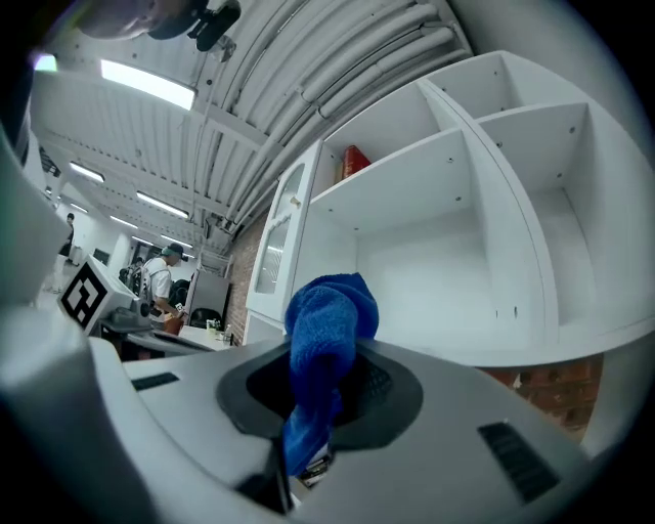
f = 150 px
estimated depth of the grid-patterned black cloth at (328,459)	Not in view.
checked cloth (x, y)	Not visible.
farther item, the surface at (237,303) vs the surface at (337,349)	The surface at (237,303).
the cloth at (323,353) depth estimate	7 centimetres.
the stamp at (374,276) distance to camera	Not in this picture.
